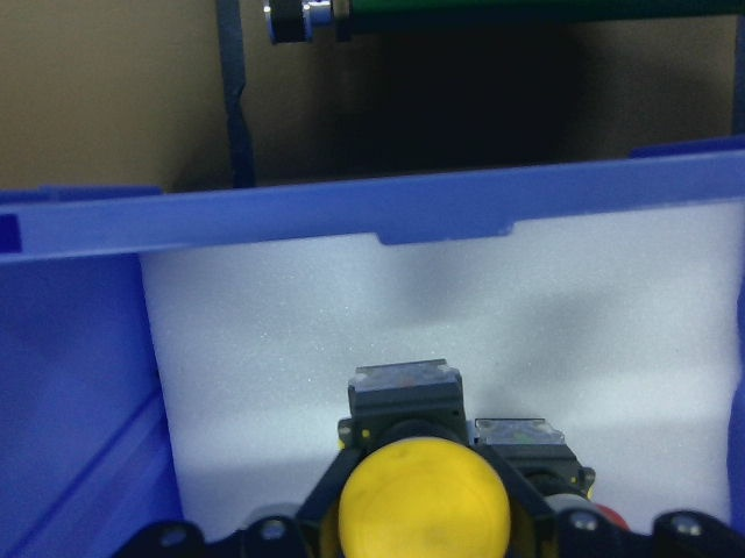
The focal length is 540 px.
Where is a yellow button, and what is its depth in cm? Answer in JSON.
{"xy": [425, 496], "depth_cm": 11.1}
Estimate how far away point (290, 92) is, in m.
0.243
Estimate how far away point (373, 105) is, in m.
0.246
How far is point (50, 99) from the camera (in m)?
0.237
